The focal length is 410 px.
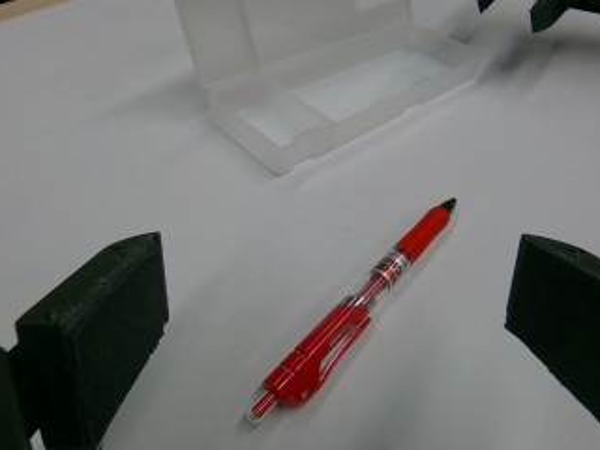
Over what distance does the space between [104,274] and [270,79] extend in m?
0.245

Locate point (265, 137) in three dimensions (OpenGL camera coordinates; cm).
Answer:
(-1.9, 4.9, -22.8)

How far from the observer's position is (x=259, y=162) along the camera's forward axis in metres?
0.245

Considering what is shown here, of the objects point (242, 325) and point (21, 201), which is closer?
point (242, 325)

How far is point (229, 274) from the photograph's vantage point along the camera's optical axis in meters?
0.188

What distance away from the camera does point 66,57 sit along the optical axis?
319 millimetres

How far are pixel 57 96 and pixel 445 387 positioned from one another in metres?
0.299

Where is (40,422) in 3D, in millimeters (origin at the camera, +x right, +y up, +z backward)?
(-41, -31, -64)

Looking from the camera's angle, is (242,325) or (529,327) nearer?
(529,327)

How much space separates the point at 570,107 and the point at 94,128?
0.344 meters

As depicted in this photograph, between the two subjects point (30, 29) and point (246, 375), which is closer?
point (246, 375)

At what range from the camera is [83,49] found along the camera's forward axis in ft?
1.083

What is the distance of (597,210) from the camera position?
231 mm

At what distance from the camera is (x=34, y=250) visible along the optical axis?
0.192 metres

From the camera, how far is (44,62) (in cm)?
31.3

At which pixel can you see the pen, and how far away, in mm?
(355,315), 168 mm

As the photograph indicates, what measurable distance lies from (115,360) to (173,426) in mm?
86

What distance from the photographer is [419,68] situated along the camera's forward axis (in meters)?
0.338
